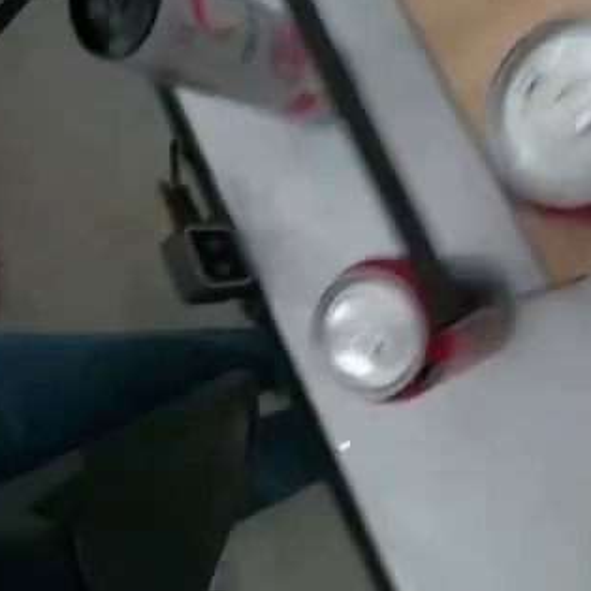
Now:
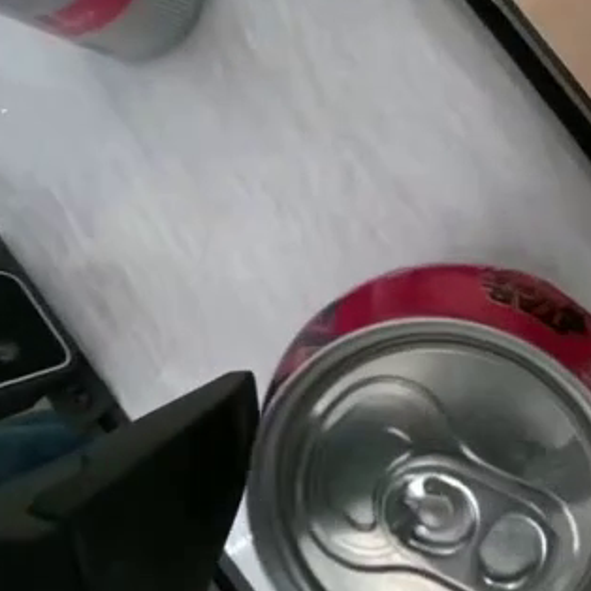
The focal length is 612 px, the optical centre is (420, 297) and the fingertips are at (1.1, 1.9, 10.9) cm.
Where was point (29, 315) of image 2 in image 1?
[234, 253]
